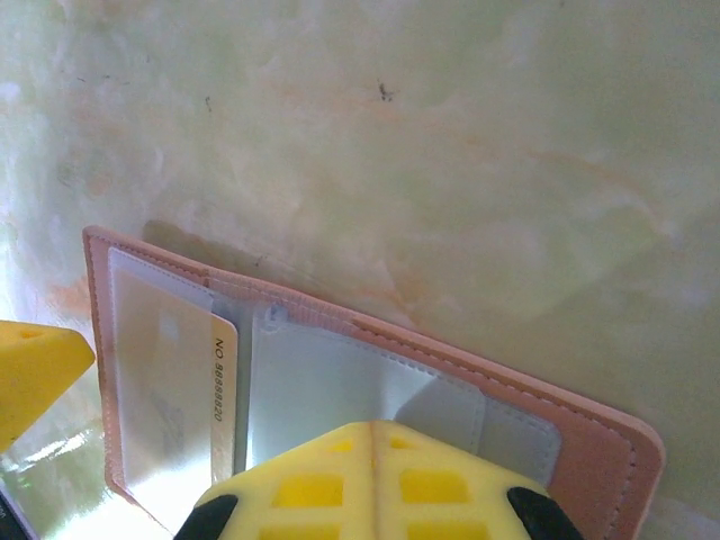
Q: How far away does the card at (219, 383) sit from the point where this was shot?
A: I'd estimate 4.5 inches.
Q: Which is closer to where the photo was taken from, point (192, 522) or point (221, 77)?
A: Point (192, 522) is nearer the lens.
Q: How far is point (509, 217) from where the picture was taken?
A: The depth is 2.9 inches.
